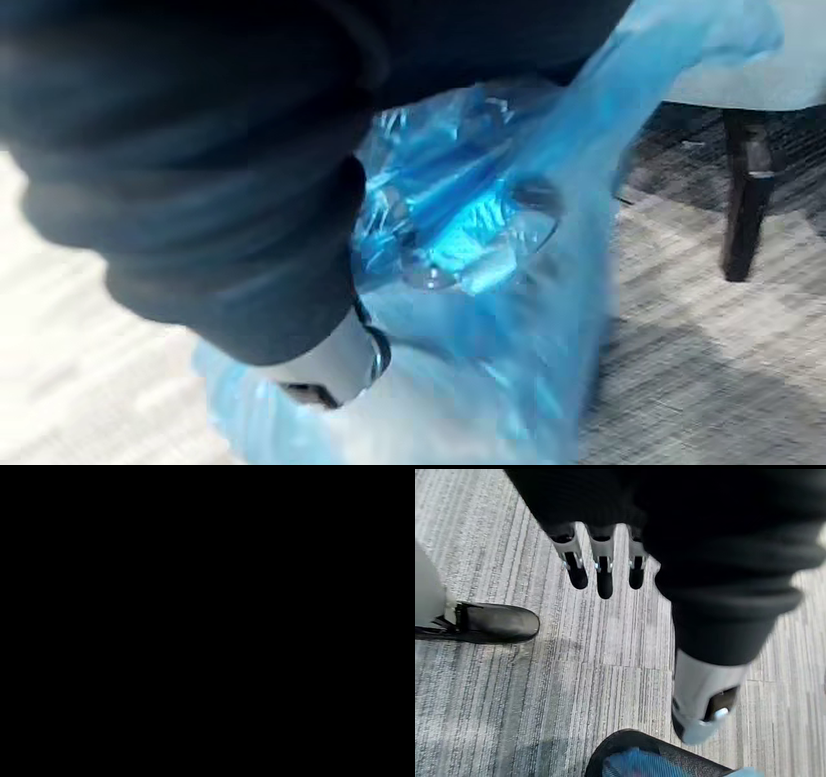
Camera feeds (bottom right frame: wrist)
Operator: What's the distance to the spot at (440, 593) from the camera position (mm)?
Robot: 200 mm
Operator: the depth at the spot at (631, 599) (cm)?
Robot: 47.8 cm
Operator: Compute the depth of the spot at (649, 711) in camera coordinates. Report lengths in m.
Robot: 0.446 m
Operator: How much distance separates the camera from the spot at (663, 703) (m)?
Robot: 0.467 m
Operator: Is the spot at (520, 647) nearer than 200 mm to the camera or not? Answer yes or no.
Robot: No
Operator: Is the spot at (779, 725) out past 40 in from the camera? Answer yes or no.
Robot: No
